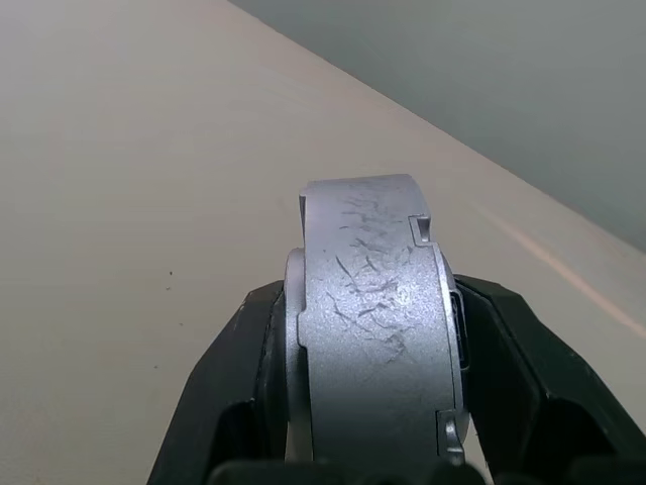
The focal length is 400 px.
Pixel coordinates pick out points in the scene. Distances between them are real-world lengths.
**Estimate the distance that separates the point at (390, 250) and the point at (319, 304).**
Approximately 2.1 cm

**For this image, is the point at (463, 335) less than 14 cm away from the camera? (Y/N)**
Y

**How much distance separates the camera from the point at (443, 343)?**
Approximately 7.5 cm

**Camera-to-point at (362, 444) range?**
Approximately 7.0 cm

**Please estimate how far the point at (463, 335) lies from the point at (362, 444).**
Approximately 3.0 cm

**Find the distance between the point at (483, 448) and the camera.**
Approximately 7.7 cm

